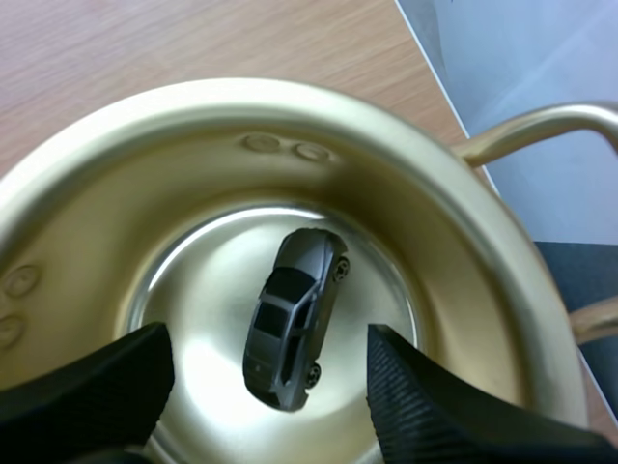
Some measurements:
> distance from camera to the spot at pixel (195, 18) in metres?
0.167
> What is the depth value of the spot at pixel (23, 360) in metres?
0.116
> Which one is more in the foreground, the spot at pixel (379, 342) or the spot at pixel (324, 22)?
spot at pixel (379, 342)
